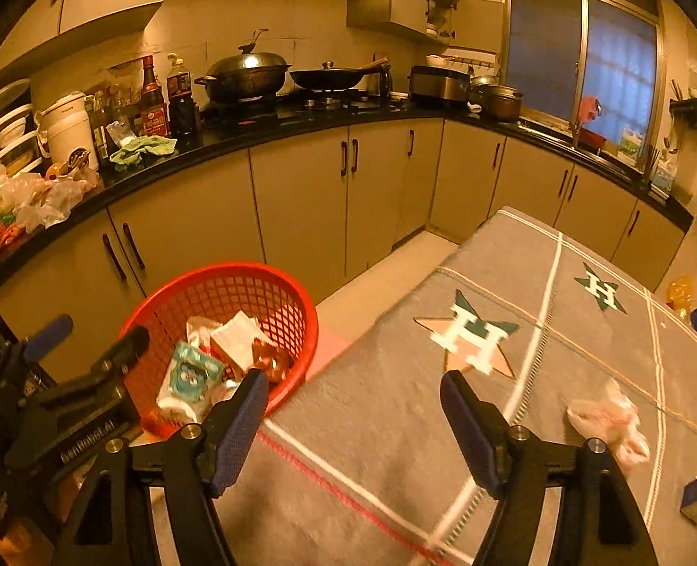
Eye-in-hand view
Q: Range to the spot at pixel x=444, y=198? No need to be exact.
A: 62 in.
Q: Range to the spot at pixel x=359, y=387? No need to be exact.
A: 8 in.
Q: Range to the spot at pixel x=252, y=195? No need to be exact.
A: 30 in.
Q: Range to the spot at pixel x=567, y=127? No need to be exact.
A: 48 in.
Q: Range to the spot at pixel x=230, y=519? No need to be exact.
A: 5 in.
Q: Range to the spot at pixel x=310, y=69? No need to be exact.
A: 46 in.
